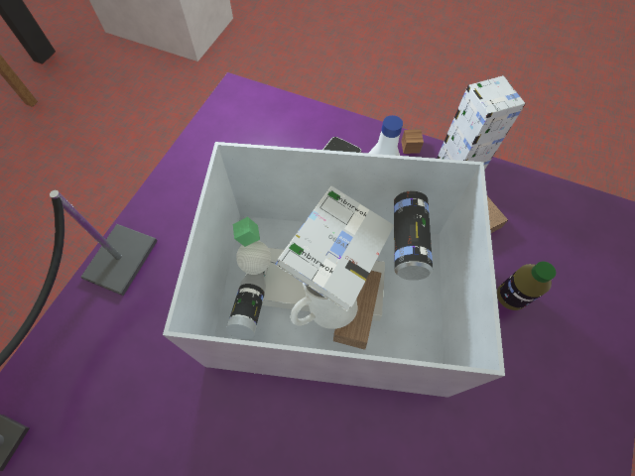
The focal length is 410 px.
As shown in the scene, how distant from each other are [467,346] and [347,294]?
0.619 feet

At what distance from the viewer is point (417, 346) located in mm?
702

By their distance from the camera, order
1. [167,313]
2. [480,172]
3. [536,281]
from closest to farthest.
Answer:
[480,172]
[536,281]
[167,313]

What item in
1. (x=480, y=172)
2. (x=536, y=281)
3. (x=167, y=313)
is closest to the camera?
(x=480, y=172)

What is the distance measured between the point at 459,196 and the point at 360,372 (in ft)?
1.08

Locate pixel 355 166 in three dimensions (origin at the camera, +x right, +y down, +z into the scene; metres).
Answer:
(0.059, -0.111, 0.636)

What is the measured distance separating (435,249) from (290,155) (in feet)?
1.12

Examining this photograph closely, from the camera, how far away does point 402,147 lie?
89.8 centimetres

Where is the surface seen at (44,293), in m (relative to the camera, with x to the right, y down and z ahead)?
(-0.415, 0.084, 0.602)

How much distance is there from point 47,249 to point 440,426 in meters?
1.71

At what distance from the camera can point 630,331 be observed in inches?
28.41

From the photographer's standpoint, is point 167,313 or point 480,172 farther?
point 167,313

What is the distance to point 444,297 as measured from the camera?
0.72 metres

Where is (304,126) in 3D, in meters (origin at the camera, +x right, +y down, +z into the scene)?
(-0.030, -0.252, 0.925)

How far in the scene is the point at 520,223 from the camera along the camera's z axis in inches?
32.11

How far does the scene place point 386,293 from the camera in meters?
0.74

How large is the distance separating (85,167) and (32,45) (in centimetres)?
83.7

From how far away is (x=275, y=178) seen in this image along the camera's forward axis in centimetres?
68.8

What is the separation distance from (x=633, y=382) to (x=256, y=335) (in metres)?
0.61

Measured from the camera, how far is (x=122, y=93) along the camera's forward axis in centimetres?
209.9

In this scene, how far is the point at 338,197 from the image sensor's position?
0.65 metres

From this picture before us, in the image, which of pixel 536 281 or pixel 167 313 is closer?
pixel 536 281

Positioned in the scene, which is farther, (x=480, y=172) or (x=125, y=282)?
(x=125, y=282)
